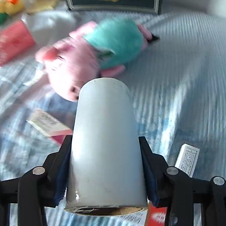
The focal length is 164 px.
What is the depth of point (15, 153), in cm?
22.4
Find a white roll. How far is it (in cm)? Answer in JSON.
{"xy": [104, 144], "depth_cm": 8.8}
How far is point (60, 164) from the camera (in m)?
0.081
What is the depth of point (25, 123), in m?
0.252
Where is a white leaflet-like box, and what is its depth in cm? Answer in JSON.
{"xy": [187, 159], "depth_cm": 18.5}
